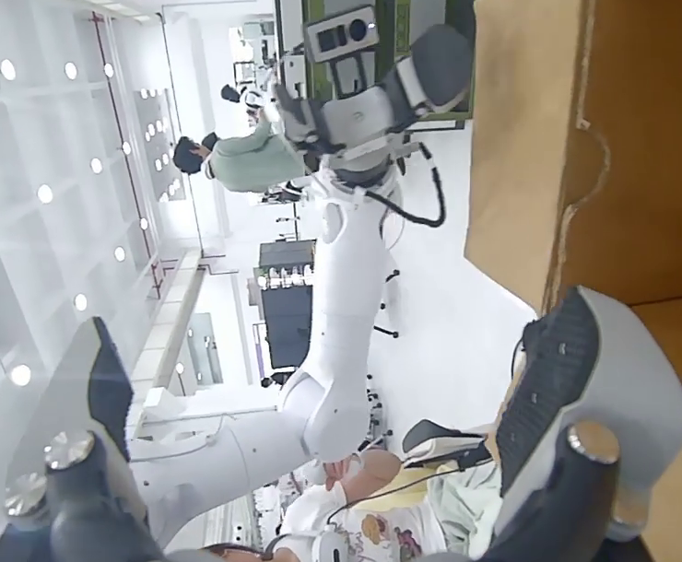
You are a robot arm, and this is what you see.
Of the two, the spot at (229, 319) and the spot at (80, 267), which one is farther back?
the spot at (229, 319)
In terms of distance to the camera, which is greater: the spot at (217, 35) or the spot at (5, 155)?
the spot at (217, 35)
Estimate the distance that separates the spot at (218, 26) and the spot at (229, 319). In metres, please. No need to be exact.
4.2m
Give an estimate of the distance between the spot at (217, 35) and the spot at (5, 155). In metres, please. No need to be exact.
3.1m
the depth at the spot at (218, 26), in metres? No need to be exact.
6.0m
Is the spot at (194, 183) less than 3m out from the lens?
no
